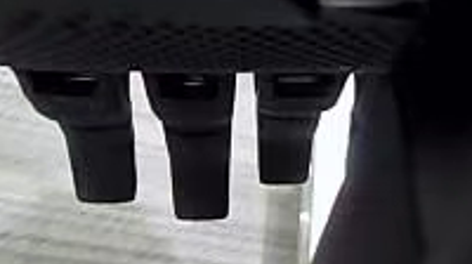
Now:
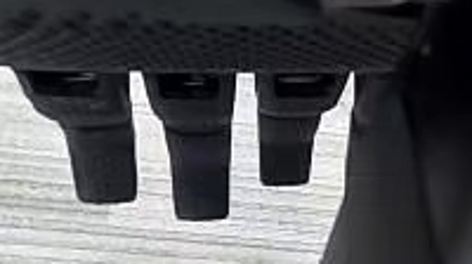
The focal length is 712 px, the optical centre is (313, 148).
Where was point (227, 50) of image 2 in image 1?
on the gripper
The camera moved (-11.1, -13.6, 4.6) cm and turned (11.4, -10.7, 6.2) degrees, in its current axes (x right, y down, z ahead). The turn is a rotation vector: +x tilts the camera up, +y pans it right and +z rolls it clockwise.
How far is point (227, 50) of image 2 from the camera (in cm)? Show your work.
Match in image 1: it moves with the camera, so can't triangulate
Estimated depth ≈ 8.7 cm
